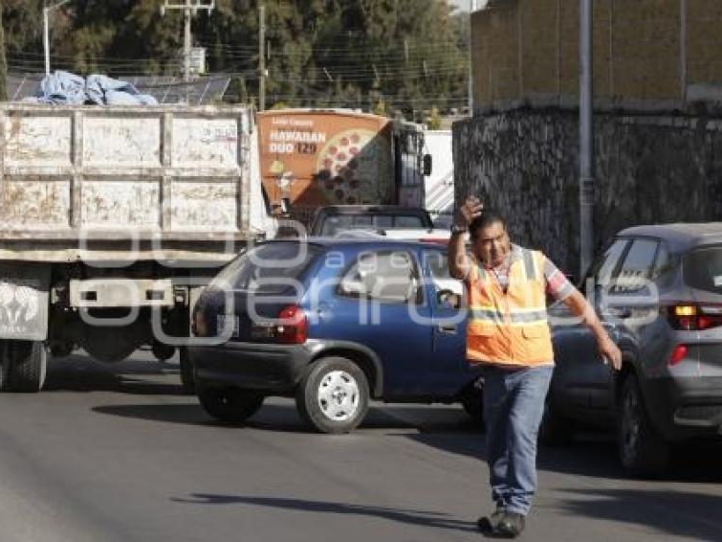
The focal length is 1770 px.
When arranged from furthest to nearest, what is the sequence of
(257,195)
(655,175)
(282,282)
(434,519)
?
(655,175) > (257,195) > (282,282) > (434,519)

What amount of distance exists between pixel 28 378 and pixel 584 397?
21.4 feet

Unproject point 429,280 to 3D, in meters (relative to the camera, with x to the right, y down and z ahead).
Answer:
(0.58, 0.08, 14.97)

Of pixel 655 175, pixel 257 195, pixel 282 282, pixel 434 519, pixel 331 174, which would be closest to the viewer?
pixel 434 519

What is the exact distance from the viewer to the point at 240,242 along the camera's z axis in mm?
17258

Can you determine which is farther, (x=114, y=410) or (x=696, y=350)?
(x=114, y=410)

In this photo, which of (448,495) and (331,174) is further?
(331,174)

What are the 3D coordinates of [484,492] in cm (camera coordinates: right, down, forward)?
(80, 144, 1148)

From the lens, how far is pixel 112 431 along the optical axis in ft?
47.5

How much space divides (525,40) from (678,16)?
29.9ft

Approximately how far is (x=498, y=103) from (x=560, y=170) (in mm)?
6102

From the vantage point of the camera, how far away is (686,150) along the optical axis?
24.5m

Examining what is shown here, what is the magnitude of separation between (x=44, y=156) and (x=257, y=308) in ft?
12.1

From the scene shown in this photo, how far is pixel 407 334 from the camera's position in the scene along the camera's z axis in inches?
579

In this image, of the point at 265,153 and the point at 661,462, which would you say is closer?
the point at 661,462

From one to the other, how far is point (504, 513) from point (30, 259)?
8302 mm

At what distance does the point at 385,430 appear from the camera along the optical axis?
15252 mm

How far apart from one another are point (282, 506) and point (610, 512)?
199cm

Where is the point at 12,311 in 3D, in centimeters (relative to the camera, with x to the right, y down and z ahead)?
(-332, 39, 1684)

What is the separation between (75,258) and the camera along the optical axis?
1683 centimetres

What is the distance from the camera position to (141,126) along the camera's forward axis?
17189 millimetres

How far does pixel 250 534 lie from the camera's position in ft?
31.6

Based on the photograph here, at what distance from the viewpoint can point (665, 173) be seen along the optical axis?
25483 mm
